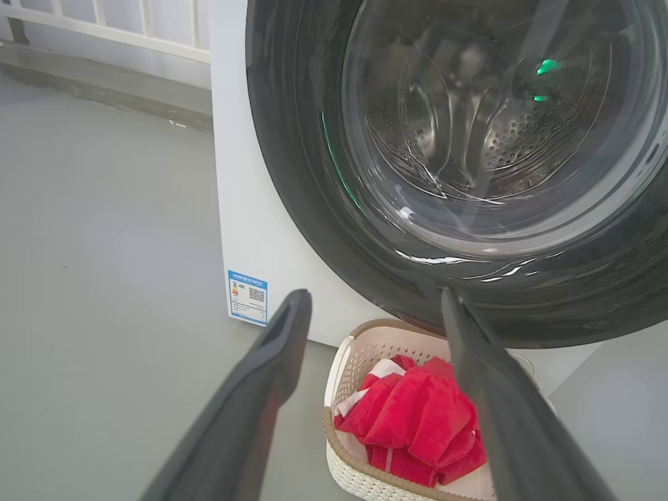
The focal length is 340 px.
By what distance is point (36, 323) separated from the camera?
2.056 ft

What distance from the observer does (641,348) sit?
2.463 ft

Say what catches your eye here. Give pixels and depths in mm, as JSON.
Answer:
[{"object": "clothes", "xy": [418, 418], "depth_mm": 403}, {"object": "blue label", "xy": [248, 297], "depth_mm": 610}, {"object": "white railing", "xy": [99, 26], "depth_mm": 1159}, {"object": "door", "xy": [508, 175], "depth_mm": 386}]

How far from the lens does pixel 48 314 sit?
25.29 inches

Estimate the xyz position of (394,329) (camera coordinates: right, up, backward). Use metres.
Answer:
(0.096, -0.124, -0.528)

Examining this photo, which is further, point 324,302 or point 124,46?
point 124,46

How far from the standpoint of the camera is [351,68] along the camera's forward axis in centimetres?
36.3

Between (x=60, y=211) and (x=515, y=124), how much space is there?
98.4cm

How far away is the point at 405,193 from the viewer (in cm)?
43.1

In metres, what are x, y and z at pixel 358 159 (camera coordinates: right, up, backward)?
(0.031, 0.112, -0.413)

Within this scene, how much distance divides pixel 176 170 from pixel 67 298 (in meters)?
0.508

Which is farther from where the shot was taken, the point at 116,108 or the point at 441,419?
the point at 116,108

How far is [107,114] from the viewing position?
4.120ft

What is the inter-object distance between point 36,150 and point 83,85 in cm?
33.6

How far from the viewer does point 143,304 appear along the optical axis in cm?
68.8

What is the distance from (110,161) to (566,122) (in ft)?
3.789

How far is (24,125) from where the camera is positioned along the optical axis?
1.138 m
